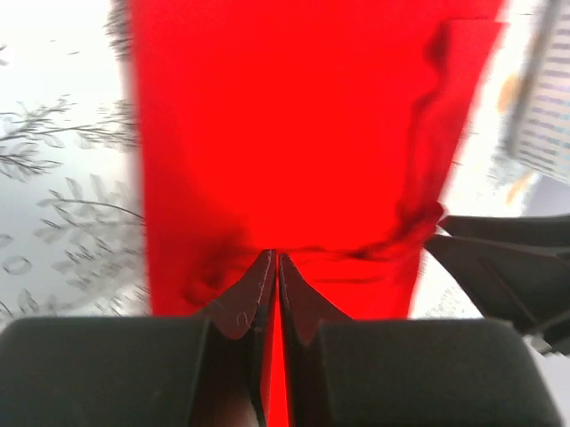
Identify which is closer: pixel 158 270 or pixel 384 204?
pixel 158 270

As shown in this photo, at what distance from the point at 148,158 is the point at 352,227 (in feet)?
0.428

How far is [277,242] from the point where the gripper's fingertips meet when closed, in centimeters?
3.0

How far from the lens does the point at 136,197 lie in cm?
13.0

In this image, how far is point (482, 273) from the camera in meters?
0.230

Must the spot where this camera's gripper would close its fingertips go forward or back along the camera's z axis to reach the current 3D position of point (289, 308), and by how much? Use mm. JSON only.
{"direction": "back", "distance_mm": 64}

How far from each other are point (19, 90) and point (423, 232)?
25.3 centimetres

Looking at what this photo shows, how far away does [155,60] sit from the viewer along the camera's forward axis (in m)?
0.116

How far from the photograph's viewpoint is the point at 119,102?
4.48 inches

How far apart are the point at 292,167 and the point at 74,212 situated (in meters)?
0.095

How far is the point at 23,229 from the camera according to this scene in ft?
0.358

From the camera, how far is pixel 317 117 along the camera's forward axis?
0.559ft

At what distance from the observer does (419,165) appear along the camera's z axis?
0.245m

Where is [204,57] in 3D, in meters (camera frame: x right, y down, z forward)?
(-0.027, -0.058, 0.126)

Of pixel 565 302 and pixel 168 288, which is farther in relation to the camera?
pixel 565 302

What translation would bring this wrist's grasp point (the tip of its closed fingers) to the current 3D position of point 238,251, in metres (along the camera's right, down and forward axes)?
(-0.017, -0.002, 0.016)

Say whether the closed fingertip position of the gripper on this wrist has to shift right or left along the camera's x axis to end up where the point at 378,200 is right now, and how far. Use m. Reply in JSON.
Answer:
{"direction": "right", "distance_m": 0.065}

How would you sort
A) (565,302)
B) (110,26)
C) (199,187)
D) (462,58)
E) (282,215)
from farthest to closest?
(462,58), (565,302), (282,215), (199,187), (110,26)

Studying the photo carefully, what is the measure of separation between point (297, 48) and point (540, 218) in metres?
0.217

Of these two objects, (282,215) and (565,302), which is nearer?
(282,215)

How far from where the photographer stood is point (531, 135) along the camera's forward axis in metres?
0.342

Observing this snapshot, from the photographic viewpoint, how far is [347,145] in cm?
19.0

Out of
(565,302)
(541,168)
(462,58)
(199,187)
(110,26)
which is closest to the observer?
(110,26)

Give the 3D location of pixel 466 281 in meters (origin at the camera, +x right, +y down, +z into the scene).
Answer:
(0.129, 0.045, 0.238)

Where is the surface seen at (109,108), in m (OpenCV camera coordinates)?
(-0.055, -0.035, 0.113)

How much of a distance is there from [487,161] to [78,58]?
1.206ft

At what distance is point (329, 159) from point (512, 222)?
16.2 cm
